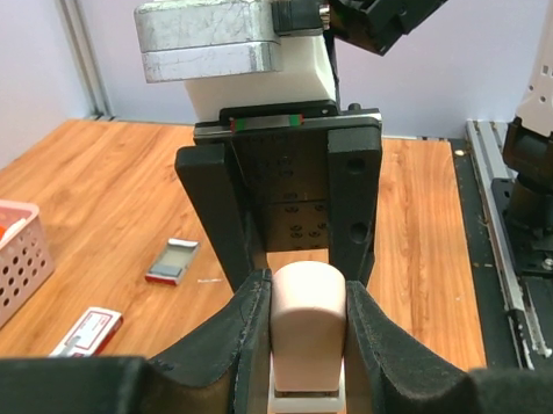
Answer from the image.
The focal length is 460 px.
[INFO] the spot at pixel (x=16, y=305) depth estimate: 49.3 cm
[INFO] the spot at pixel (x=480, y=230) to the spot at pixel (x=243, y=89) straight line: 48.2 cm
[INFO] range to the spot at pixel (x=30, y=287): 50.8 cm
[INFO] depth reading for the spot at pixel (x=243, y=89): 18.5 cm
